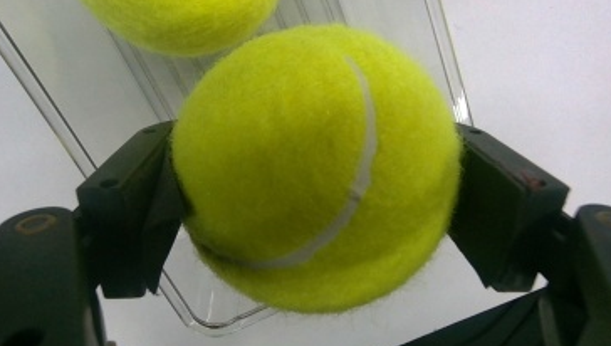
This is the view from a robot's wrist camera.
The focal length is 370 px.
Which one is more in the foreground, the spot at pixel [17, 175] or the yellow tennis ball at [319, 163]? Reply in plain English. Between the spot at pixel [17, 175] and the yellow tennis ball at [319, 163], the lens is nearest to the yellow tennis ball at [319, 163].
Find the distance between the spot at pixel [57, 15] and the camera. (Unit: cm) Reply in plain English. The camera sees the spot at pixel [57, 15] at a depth of 16.9 centimeters.
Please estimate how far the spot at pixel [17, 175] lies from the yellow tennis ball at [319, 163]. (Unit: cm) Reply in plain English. The Euclidean distance from the spot at pixel [17, 175] to the yellow tennis ball at [319, 163] measures 17.7 centimeters.
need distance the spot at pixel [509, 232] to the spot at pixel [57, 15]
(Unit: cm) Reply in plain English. The real-world distance between the spot at pixel [509, 232] and the spot at pixel [57, 15] is approximately 20.5 centimeters.
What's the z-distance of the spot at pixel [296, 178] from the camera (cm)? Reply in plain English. The camera is separated from the spot at pixel [296, 178] by 7.7 centimeters.
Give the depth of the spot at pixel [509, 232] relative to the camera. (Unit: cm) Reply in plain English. From the viewpoint of this photo, the spot at pixel [509, 232] is 7.8 centimeters away.
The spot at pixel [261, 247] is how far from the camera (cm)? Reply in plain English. The spot at pixel [261, 247] has a depth from the camera of 8.4 centimeters.
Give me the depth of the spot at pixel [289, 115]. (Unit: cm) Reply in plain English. Measured from the camera, the spot at pixel [289, 115] is 7.5 centimeters away.
